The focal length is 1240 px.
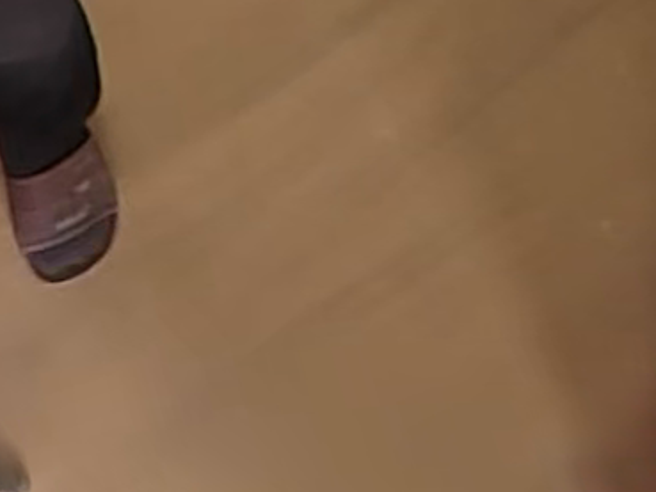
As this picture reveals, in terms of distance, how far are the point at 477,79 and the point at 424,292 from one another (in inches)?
8.62

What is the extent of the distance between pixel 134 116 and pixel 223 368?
10.51 inches

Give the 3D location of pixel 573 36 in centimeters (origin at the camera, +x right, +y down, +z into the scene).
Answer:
(24.0, -20.8, 126.9)

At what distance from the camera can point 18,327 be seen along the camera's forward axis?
3.752ft

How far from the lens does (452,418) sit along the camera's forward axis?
4.061ft

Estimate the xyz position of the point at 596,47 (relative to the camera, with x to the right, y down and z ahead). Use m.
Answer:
(0.261, -0.197, 1.266)

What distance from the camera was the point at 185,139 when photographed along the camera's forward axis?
124.3 cm

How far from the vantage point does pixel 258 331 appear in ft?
4.021

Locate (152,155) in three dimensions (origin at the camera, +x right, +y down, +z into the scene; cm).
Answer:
(-17.6, -9.1, 123.1)

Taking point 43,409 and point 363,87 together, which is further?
point 363,87

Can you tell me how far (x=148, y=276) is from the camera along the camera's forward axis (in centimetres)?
120.0

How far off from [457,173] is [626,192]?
0.159m

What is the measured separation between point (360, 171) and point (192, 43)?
215mm

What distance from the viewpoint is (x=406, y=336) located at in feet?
4.076

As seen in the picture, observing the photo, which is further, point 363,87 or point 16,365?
point 363,87

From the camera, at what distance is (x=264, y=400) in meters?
1.219

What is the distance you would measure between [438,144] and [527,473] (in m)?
0.323

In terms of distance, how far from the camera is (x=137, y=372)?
118.2 centimetres

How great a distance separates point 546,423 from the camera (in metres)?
1.228

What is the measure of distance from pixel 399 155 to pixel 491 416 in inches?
10.50
